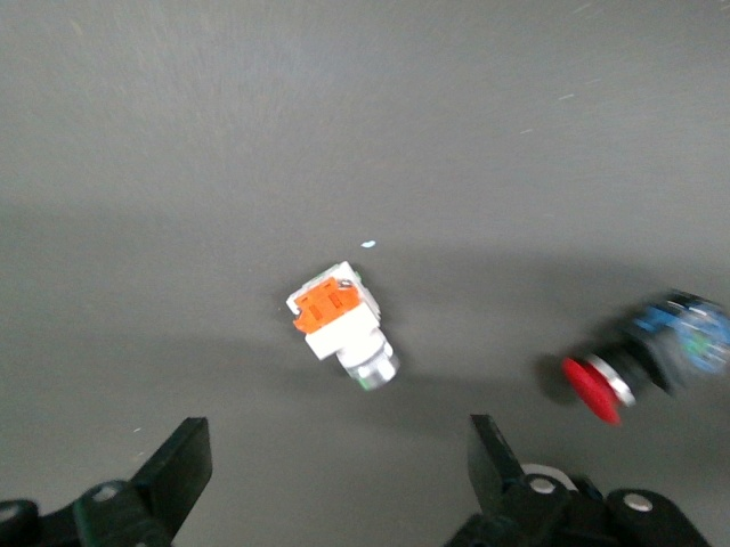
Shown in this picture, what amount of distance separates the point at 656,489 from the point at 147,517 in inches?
11.95

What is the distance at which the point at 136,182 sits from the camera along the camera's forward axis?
0.232 metres

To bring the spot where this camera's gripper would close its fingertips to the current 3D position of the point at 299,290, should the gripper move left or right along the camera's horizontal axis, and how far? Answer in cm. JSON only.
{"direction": "left", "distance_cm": 2.5}

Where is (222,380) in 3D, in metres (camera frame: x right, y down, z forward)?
(-0.086, 0.060, 0.260)

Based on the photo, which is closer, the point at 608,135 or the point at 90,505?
the point at 90,505

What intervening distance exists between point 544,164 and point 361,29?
0.113 meters

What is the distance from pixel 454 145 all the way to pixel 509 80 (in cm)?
4.0

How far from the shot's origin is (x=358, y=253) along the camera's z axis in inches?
9.44

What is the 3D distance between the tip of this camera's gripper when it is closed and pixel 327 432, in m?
0.109

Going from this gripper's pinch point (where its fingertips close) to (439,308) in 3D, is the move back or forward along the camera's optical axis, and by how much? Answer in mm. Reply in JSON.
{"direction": "forward", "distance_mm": 83}

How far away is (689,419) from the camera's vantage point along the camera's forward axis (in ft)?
0.859

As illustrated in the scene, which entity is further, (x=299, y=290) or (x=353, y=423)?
(x=353, y=423)

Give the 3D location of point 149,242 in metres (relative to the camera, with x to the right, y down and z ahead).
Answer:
(-0.119, -0.020, 0.240)

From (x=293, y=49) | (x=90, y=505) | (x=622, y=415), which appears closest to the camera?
(x=90, y=505)

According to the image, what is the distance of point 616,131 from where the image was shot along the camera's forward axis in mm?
221

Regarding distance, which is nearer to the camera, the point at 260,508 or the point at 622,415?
the point at 622,415

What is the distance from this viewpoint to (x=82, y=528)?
0.305ft

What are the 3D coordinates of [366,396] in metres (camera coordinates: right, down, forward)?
(-0.001, 0.070, 0.262)

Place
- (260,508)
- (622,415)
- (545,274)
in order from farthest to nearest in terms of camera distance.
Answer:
(260,508) > (622,415) > (545,274)

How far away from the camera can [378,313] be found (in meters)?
0.230

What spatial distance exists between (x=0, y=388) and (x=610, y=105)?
1.236 ft

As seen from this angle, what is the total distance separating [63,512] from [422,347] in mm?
181

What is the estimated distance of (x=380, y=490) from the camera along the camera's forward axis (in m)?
0.278

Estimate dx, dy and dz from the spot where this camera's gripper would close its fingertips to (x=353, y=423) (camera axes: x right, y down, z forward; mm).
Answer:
(1, 25, 102)

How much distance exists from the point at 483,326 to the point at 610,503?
154 millimetres

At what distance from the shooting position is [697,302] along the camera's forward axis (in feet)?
0.762

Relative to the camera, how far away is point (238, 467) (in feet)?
0.903
